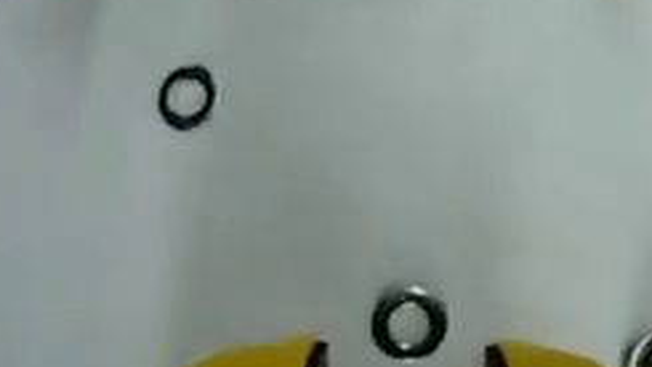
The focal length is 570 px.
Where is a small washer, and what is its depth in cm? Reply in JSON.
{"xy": [405, 299], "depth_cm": 14.1}
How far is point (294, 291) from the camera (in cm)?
14.3
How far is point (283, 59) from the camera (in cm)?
15.9
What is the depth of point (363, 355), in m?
0.138
